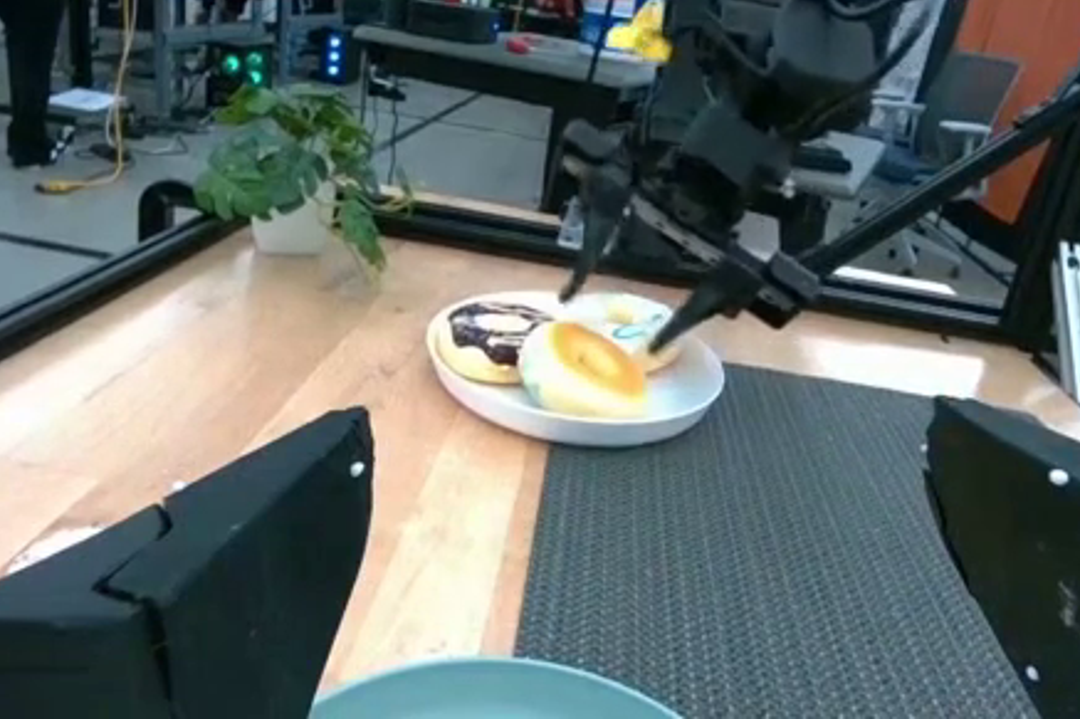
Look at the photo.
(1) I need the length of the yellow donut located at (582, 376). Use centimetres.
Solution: 7.8cm.
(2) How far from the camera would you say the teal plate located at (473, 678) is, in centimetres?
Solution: 28.0cm.
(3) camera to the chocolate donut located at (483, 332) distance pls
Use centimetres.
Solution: 51.5cm.
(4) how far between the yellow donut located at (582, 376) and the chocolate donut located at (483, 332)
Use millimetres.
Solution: 77mm.
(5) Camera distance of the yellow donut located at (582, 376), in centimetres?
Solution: 47.9cm.
